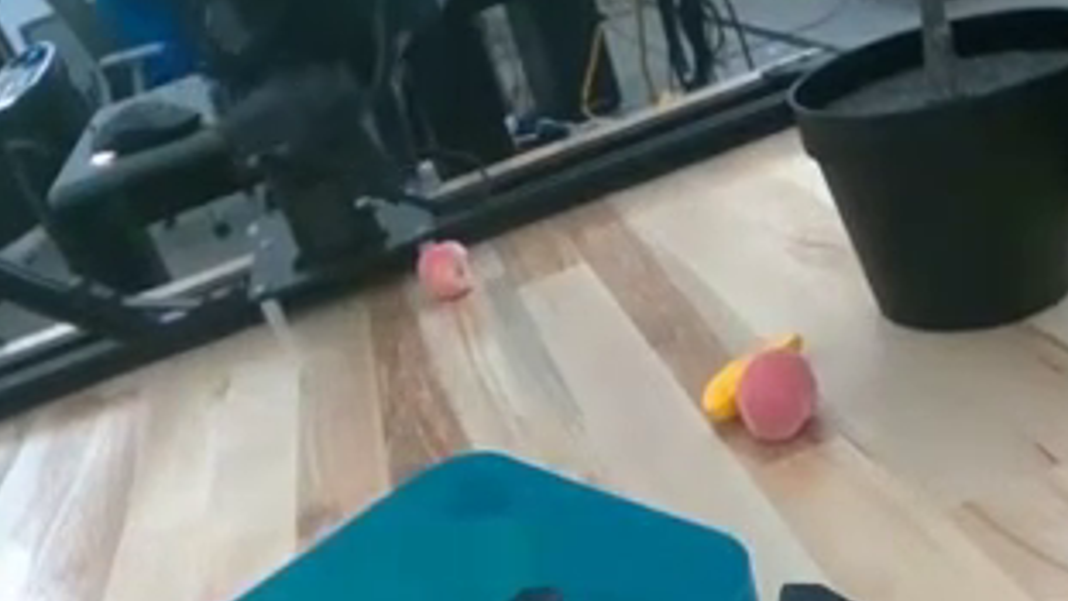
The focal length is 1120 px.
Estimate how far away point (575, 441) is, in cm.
47.2
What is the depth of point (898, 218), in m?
0.432
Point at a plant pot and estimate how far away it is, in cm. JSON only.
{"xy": [956, 173], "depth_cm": 40.9}
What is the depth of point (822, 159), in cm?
44.3
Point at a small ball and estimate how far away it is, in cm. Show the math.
Position in the image: (781, 379)
Endpoints: (777, 352), (777, 441)
Size in the image = 441 - 352 = 89 px
Real size: about 3.4 cm
Distance = focal length * real size / size in the image = 1120 * 3.4 / 89 = 42.8 cm
